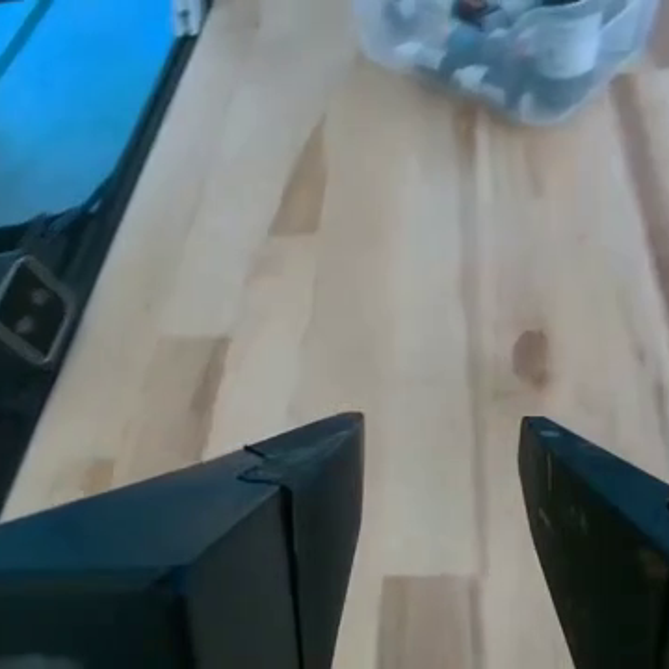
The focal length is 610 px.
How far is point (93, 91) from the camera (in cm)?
49.3
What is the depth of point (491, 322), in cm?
30.5
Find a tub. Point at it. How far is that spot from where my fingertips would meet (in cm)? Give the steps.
Where the fingertips would meet: pixel (451, 440), depth ≈ 10.9 cm
Tub: pixel (502, 45), depth ≈ 35.6 cm
Forward = object depth - fingertip depth = 35.6 - 10.9 = 24.7 cm
Right of the fingertips ≈ 5.5 cm
Down from the fingertips ≈ -19.2 cm
Total distance = √(forward² + right² + down²) = √(24.7² + 5.5² + (-19.2)²) = 31.8 cm
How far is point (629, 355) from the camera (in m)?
0.28
